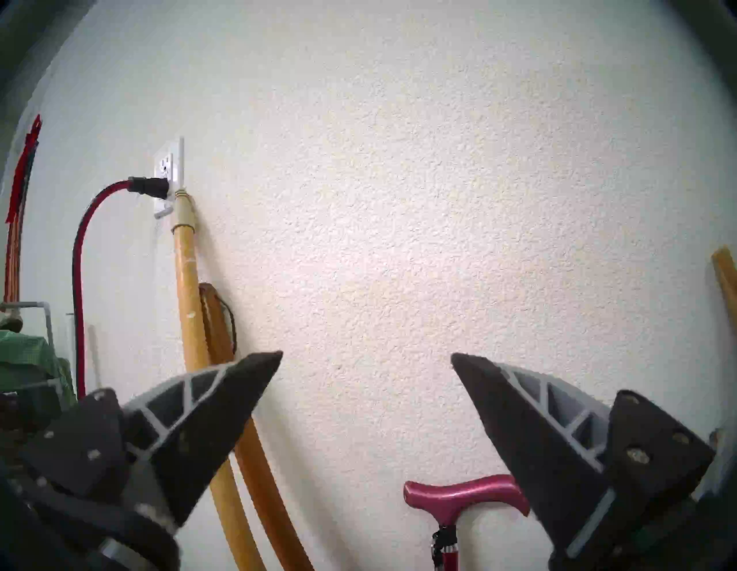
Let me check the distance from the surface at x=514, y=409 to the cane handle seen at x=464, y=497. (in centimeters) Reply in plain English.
Somewhere around 23.0 cm.
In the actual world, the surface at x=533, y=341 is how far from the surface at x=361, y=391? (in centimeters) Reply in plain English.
roughly 17.1 cm
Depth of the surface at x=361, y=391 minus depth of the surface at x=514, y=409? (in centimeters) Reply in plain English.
It's 21.1 cm deeper.
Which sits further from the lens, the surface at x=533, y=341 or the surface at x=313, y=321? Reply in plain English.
The surface at x=313, y=321, by depth.
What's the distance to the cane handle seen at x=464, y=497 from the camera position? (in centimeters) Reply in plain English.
About 23.0 cm.
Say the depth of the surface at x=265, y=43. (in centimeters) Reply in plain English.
Around 33.9 cm.
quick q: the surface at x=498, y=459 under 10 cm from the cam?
No
